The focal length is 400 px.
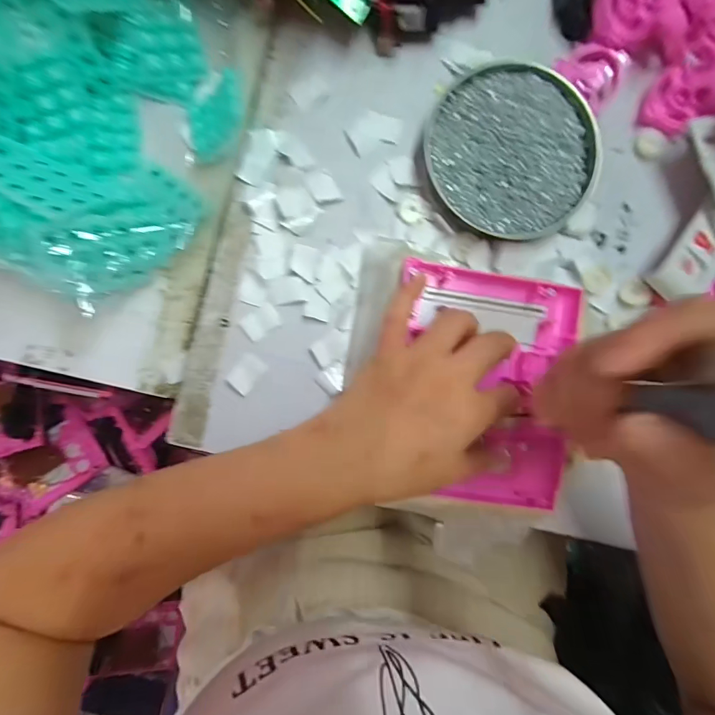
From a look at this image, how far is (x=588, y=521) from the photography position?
330 mm

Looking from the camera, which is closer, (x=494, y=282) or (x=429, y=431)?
(x=429, y=431)

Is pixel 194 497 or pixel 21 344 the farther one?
pixel 21 344

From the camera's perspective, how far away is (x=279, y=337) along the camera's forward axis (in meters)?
0.317

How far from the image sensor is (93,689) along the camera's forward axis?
27.27 inches

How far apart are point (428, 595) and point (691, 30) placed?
51.9 centimetres

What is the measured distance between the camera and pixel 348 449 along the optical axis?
22.8cm

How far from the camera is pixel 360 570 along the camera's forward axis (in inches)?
14.53

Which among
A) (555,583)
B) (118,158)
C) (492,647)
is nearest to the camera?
(492,647)

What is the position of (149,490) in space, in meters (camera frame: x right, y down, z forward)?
(-0.117, 0.075, 0.226)

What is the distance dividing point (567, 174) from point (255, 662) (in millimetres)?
397

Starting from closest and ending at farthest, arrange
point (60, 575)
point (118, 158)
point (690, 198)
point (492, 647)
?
1. point (60, 575)
2. point (492, 647)
3. point (118, 158)
4. point (690, 198)

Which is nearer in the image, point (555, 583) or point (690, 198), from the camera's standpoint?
point (690, 198)

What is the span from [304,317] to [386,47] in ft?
0.752

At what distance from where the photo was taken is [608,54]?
0.324 metres

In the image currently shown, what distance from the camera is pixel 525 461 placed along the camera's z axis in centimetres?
29.4

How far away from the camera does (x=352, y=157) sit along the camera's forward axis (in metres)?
0.325

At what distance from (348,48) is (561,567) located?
542mm

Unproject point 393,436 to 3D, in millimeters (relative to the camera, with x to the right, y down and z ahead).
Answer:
(20, 45, 228)

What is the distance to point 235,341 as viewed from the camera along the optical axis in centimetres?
31.5

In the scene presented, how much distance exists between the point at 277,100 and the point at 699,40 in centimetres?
34.5

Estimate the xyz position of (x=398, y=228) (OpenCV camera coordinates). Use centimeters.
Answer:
(3.3, -10.4, 32.1)

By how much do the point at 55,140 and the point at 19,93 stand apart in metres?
0.029
